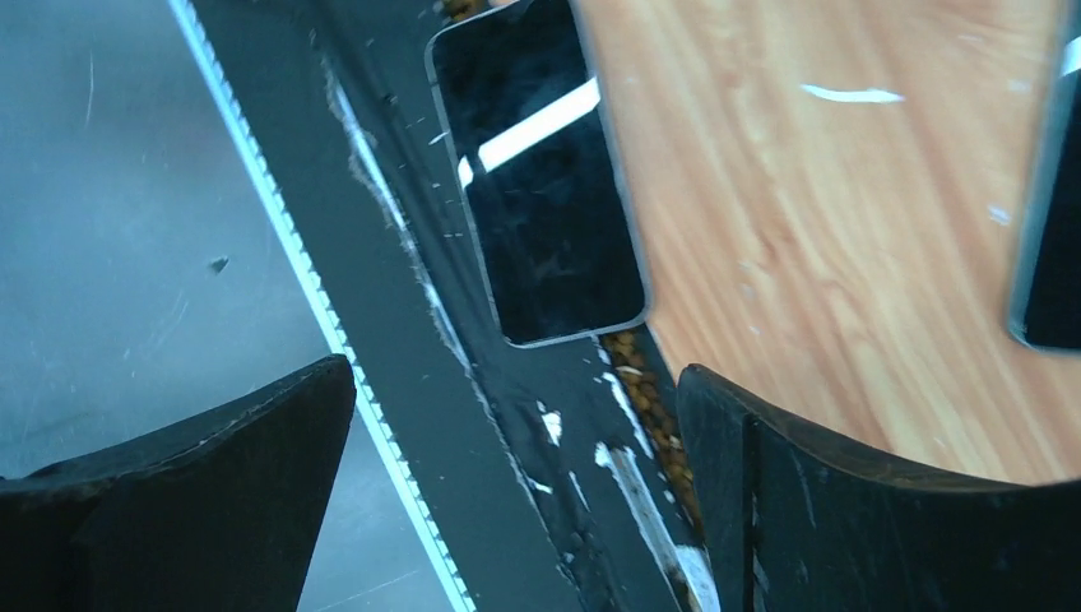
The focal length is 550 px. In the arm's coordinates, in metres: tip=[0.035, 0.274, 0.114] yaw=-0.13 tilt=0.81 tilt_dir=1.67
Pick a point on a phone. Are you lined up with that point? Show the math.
Phone: at (515, 88)
Spot straight below the gripper: (575, 321)
Offset right in the image: about -0.026 m
Offset up in the image: about 0.103 m
Image right, in the arm's axes = (cos(yaw), sin(yaw)) = (cos(-0.13), sin(-0.13)) = (0.992, -0.130)
Image up, in the arm's axes = (-sin(yaw), cos(yaw)) = (0.130, 0.992)
Move = offset right * image right + offset up * image up = -0.026 * (0.992, -0.130) + 0.103 * (0.130, 0.992) = (-0.012, 0.106) m
New position = tip + move = (0.035, 0.274) + (-0.012, 0.106) = (0.023, 0.380) m
Length of the move = sqrt((-0.012)^2 + 0.106^2) = 0.107 m
Lined up (within 0.02 m)? 0.107 >= 0.02, so no
